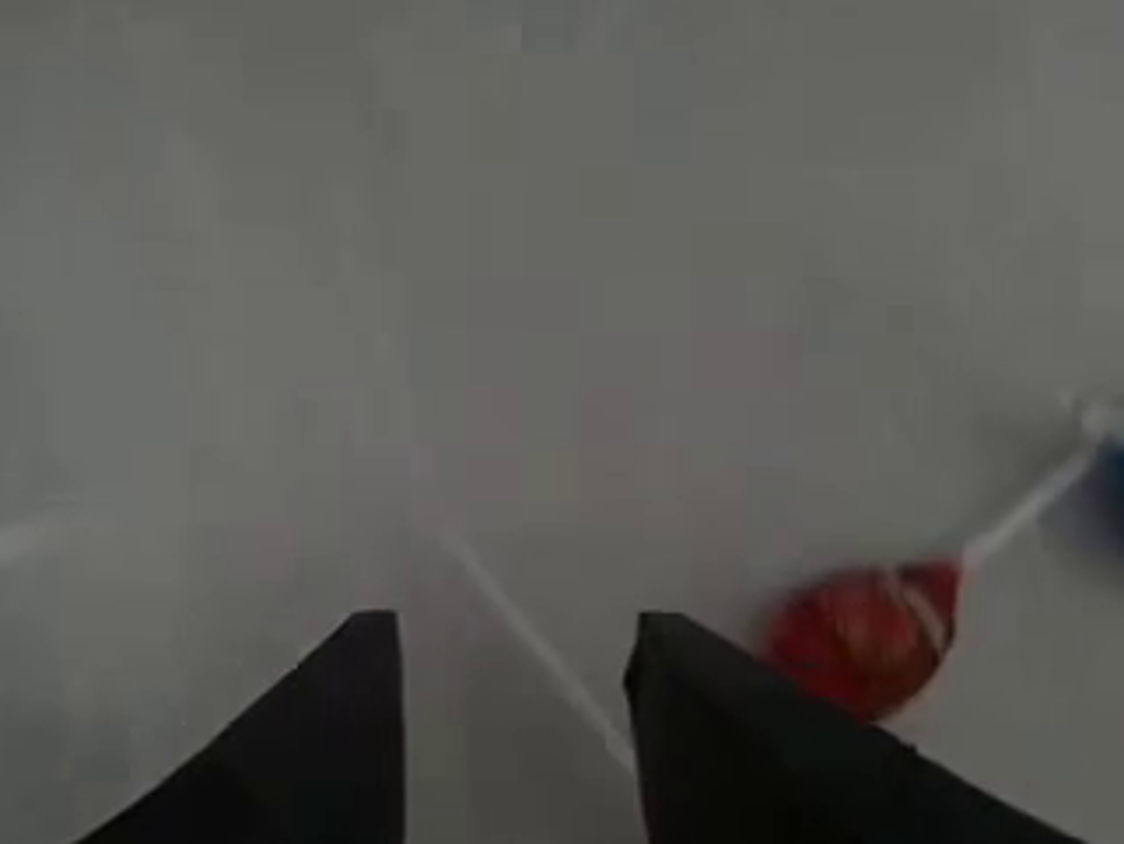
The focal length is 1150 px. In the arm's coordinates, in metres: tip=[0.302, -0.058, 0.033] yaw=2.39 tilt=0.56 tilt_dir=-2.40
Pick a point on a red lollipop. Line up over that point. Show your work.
Red lollipop: at (870, 632)
Spot straight below the gripper: (482, 668)
Offset right in the picture ~ 0.046 m
Offset up in the picture ~ 0.003 m
Picture right, in the arm's axes = (cos(yaw), sin(yaw)) = (cos(2.39), sin(2.39)) = (-0.731, 0.683)
Picture up, in the arm's axes = (-sin(yaw), cos(yaw)) = (-0.683, -0.731)
Move = offset right * picture right + offset up * picture up = 0.046 * (-0.731, 0.683) + 0.003 * (-0.683, -0.731) = (-0.036, 0.029) m
Target = tip + move = (0.302, -0.058) + (-0.036, 0.029) = (0.266, -0.029) m
Length of the move = sqrt((-0.036)**2 + 0.029**2) = 0.046 m
Already lined up (within 0.02 m)? 0.046 >= 0.02, so no
